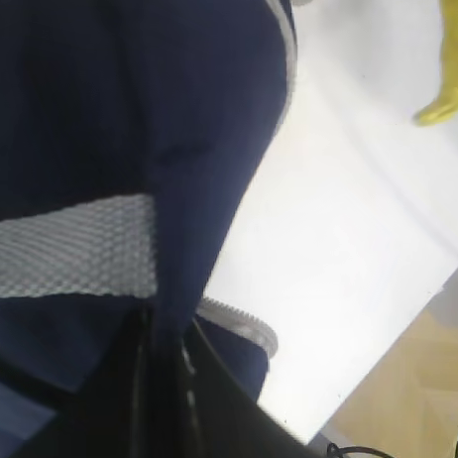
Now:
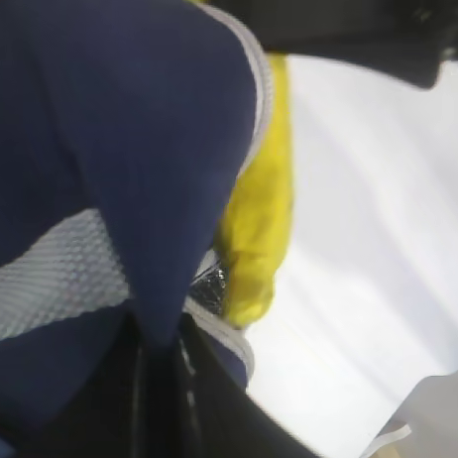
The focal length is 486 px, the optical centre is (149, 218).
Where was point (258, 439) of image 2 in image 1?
on the gripper
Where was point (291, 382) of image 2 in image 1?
[351, 262]
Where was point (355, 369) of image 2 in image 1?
[420, 244]
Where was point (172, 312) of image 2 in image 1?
on the gripper
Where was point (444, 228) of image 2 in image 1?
out of view
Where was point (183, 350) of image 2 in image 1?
on the gripper
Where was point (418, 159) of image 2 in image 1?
out of view
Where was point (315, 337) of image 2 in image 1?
[378, 213]
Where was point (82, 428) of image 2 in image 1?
on the gripper
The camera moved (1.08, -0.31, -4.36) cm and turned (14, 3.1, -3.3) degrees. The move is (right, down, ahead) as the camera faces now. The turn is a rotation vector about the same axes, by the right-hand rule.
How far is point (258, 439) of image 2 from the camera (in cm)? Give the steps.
Match in image 1: it moves with the camera, so can't triangulate
Depth by eye ≈ 6.8 cm
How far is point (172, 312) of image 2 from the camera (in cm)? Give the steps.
Match in image 1: it moves with the camera, so can't triangulate
Depth by eye ≈ 11.3 cm
